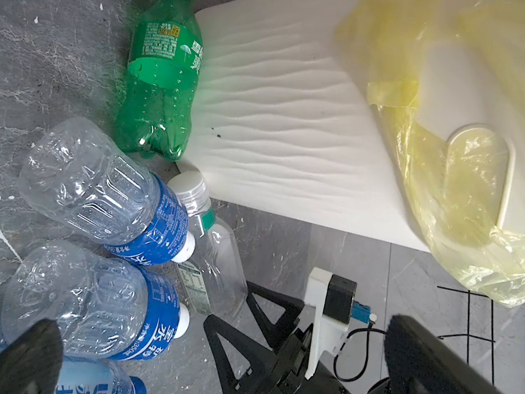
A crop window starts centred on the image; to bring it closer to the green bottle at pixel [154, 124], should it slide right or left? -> left
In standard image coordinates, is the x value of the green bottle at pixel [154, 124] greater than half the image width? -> no
